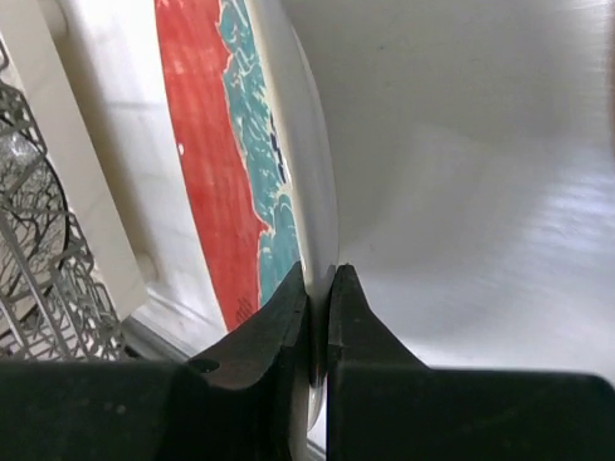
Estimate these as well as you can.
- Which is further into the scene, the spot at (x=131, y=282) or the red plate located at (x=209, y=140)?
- The spot at (x=131, y=282), by depth.
